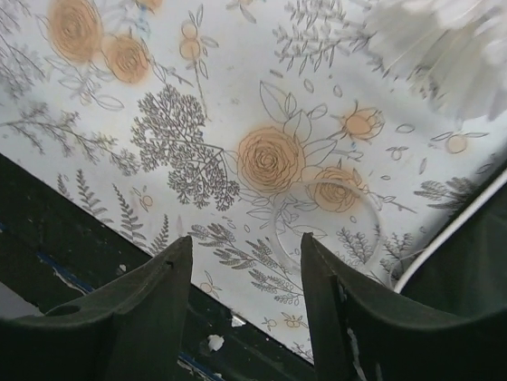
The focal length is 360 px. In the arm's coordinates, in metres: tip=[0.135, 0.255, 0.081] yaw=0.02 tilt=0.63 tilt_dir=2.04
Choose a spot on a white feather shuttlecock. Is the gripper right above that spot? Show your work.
White feather shuttlecock: at (483, 14)
Going straight down, the gripper lands at: (283, 197)
Offset right in the picture ≈ 0.076 m
Offset up in the picture ≈ 0.086 m
Picture right, in the arm's axes = (cos(yaw), sin(yaw)) = (cos(0.02), sin(0.02)) = (1.000, 0.020)
Picture up, in the arm's axes = (-sin(yaw), cos(yaw)) = (-0.020, 1.000)
Move = offset right × picture right + offset up × picture up = 0.076 × (1.000, 0.020) + 0.086 × (-0.020, 1.000) = (0.074, 0.088) m
Target = tip + move = (0.135, 0.255) + (0.074, 0.088) = (0.209, 0.343) m
Distance to move = √(0.074² + 0.088²) = 0.115 m
Lined up (within 0.02 m)? 0.115 ≥ 0.02, so no
